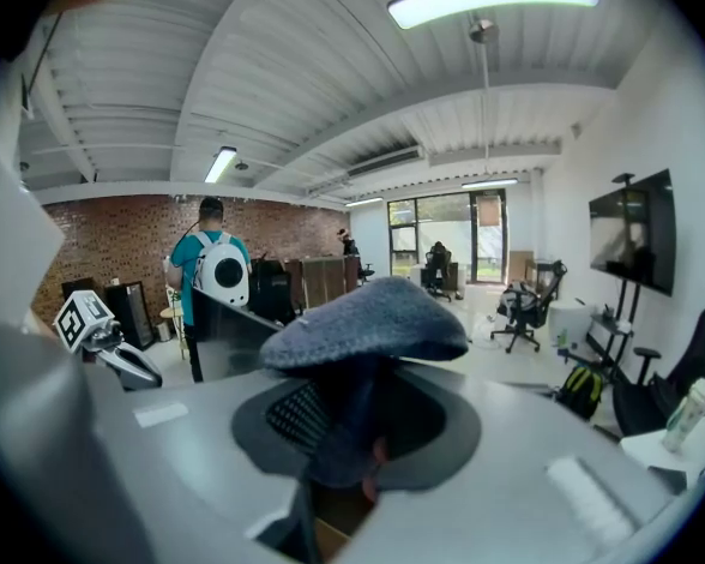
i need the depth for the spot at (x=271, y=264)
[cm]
approximately 195 centimeters

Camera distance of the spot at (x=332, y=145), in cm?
approximately 243 centimeters

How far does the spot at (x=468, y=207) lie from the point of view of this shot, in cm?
approximately 404 centimeters

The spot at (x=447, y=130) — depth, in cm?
approximately 190 centimeters

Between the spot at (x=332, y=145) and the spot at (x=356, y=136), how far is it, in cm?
approximately 45 centimeters

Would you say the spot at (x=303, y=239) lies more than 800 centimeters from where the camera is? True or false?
false

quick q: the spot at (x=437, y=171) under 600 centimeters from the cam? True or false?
true

